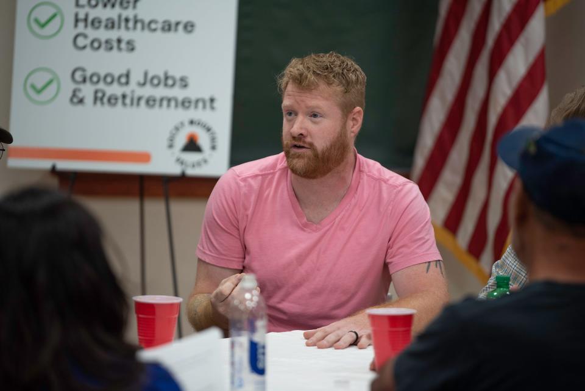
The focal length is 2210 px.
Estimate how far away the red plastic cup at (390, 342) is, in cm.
423.4
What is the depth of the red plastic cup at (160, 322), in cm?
430.2
